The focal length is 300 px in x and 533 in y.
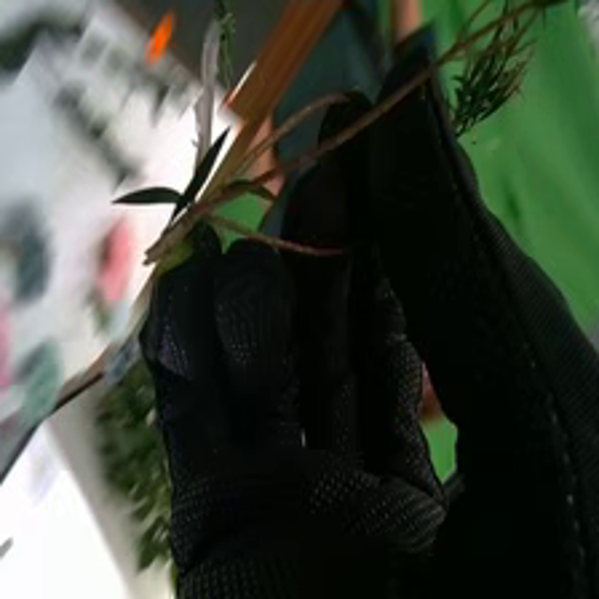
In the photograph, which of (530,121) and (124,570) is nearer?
(530,121)

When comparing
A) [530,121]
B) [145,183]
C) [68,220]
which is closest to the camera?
[68,220]

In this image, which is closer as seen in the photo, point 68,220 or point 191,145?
point 68,220

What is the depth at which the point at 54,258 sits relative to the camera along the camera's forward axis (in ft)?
0.784

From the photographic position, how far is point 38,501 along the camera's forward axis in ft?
7.312

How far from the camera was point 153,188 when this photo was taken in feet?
0.969

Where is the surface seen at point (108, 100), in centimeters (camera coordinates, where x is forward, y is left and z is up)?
(19.4, 12.5, 7.2)

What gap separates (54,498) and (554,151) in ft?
10.551

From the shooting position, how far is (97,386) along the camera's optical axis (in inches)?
100.72

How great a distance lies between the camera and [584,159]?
1107 millimetres

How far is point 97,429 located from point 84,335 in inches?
104.43

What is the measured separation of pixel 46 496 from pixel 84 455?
0.262 metres

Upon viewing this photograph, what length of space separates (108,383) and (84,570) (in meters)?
0.805

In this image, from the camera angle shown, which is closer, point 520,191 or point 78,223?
point 78,223

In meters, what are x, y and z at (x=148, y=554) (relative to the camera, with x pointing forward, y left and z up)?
(2.501, 1.285, -1.210)

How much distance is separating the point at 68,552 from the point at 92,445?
44.4cm

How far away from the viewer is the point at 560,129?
1.101 m

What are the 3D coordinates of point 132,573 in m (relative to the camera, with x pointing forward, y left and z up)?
(2.348, 1.333, -1.220)

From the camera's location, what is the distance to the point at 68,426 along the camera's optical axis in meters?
2.317

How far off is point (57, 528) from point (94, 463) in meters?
0.321

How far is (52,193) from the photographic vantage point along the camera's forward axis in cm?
20.0

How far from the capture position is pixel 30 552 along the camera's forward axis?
2239 mm

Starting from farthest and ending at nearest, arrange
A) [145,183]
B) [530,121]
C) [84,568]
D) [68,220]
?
[84,568], [530,121], [145,183], [68,220]
